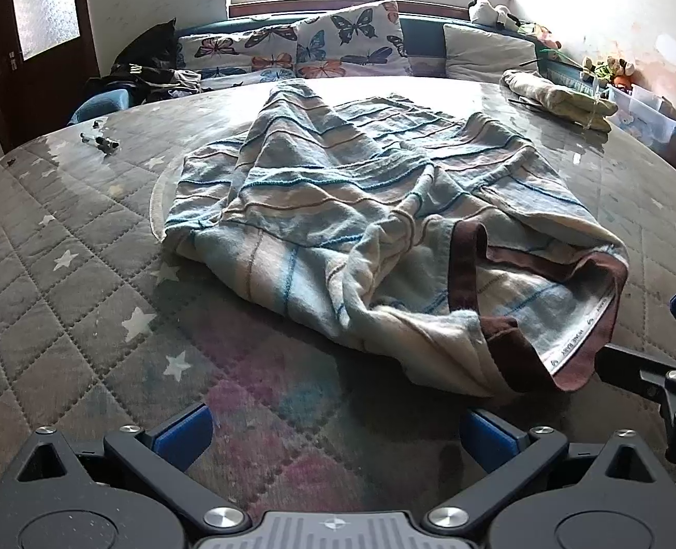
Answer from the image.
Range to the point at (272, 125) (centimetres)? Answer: About 31.3 cm
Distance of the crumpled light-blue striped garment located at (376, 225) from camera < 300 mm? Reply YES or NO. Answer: YES
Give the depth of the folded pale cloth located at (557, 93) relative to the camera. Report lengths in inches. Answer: About 19.5 in
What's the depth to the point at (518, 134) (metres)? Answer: About 0.339 m
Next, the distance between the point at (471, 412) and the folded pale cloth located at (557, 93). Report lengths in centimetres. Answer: About 58.7 cm
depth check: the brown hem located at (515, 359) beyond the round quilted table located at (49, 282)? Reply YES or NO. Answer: NO
